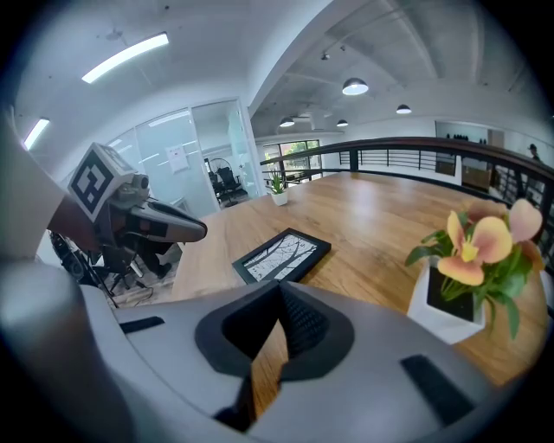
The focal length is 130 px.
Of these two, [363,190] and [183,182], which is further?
[183,182]

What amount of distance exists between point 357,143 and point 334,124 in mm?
5464

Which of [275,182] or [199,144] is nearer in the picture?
[275,182]

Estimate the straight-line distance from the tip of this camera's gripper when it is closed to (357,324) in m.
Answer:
0.07

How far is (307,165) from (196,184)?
4.78 metres

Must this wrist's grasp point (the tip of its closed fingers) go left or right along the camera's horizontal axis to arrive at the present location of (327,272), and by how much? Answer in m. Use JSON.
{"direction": "right", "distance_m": 0.084}

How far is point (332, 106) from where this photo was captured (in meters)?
3.93

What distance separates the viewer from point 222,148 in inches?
138.96

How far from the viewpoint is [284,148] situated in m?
5.07

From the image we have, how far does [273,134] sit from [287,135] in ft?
1.87

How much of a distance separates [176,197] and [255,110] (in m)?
2.31

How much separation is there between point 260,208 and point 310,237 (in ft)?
0.94

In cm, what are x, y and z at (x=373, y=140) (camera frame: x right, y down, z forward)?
(61.9, -50.7, 66.9)

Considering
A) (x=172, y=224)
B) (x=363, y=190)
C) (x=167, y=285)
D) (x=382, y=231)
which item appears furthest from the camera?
(x=167, y=285)

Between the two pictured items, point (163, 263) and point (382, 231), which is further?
point (163, 263)

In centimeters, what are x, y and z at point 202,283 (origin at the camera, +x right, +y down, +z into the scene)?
(-14.1, 12.2, 20.9)

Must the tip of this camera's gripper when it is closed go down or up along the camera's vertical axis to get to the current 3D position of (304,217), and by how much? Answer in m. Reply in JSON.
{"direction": "up", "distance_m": 0.054}

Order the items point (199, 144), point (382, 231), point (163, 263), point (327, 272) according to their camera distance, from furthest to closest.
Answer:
1. point (199, 144)
2. point (163, 263)
3. point (382, 231)
4. point (327, 272)

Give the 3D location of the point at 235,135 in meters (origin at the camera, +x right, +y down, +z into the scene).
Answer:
(-0.987, -1.908, 2.641)

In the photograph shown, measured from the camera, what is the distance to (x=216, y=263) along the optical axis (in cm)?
25.6

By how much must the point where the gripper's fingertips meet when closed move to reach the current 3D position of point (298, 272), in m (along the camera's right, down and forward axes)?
(0.037, 0.031, 0.082)

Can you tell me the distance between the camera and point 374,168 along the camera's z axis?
4508 millimetres

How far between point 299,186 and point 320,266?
0.56 meters

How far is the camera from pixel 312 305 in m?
0.07

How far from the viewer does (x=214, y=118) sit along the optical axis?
7.494ft

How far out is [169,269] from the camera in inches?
56.88

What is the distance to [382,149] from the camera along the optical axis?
25.66 inches
